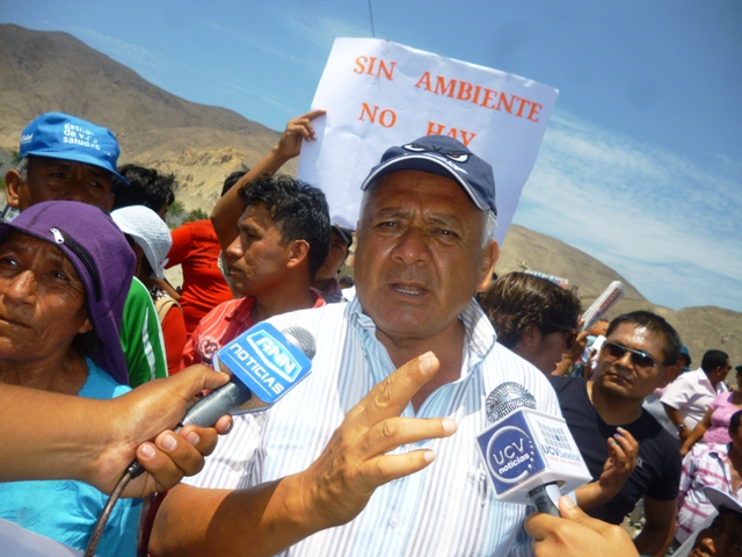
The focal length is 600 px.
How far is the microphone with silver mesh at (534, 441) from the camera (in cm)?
59.4
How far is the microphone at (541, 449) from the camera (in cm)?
59.4
